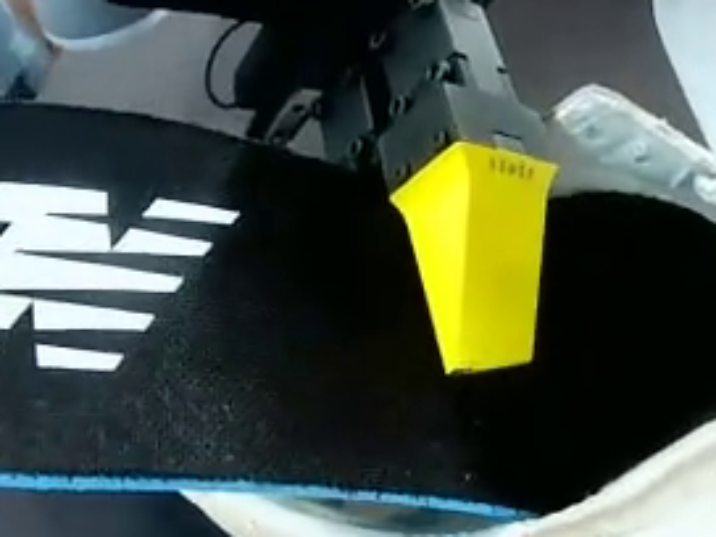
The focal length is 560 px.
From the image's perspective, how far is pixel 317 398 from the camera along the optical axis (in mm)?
80

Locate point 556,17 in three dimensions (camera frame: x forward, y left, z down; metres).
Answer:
(0.321, -0.117, -0.171)

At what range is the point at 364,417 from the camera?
82 mm

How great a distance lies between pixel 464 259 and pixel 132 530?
18.9 cm

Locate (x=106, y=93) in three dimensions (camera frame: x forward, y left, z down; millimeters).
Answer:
(399, 205, -147)

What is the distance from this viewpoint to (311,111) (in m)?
0.14

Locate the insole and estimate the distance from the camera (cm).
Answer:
[238, 338], 7.7 cm

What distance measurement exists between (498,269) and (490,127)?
2.5 centimetres

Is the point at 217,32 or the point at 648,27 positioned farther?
the point at 217,32

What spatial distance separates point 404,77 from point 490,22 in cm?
26.2

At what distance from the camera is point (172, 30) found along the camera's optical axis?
1.411 ft

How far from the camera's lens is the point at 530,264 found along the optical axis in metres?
0.10

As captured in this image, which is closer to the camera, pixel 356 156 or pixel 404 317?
pixel 404 317

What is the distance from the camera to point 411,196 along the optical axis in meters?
0.10

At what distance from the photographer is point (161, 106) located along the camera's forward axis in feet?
1.17

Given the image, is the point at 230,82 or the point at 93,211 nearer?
the point at 93,211

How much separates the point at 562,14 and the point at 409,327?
31.5cm

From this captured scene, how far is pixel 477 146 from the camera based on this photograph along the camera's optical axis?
0.295ft
